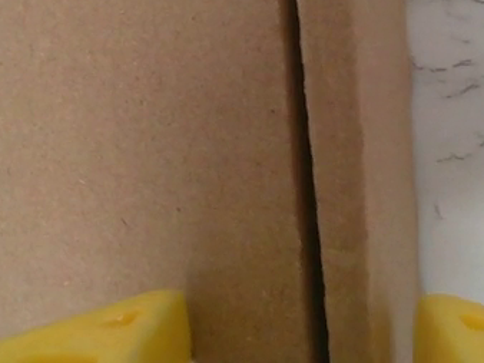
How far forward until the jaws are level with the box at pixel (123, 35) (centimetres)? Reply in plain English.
To be level with the box at pixel (123, 35), the gripper must still advance 1.9 cm.
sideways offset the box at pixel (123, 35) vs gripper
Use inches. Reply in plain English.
Measured sideways from the fingers, the position of the box at pixel (123, 35) is 1.2 in to the left.
